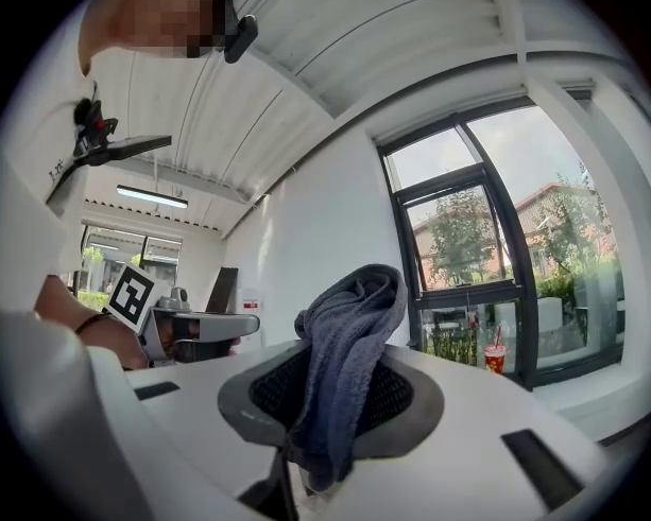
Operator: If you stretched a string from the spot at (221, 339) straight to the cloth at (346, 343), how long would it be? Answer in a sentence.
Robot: I get 17cm.
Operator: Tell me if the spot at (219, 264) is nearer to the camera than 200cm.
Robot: no
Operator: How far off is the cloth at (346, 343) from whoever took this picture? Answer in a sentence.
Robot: The camera is 8cm from the cloth at (346, 343).
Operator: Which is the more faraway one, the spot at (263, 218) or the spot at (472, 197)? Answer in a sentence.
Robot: That's the spot at (263, 218).
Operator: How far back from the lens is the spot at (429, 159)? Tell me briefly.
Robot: 111cm, roughly.
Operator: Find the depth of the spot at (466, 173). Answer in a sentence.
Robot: I'd estimate 81cm.
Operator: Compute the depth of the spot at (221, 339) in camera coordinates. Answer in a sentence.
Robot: It's roughly 17cm from the lens.
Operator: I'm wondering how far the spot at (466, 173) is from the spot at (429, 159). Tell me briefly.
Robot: ~41cm
